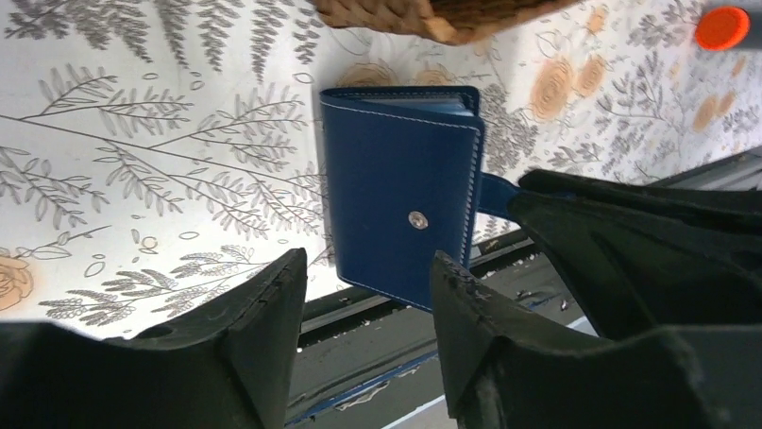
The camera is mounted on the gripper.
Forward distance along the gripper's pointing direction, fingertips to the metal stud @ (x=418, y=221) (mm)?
Something like 34 millimeters.
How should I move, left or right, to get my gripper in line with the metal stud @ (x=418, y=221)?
Right, no doubt.
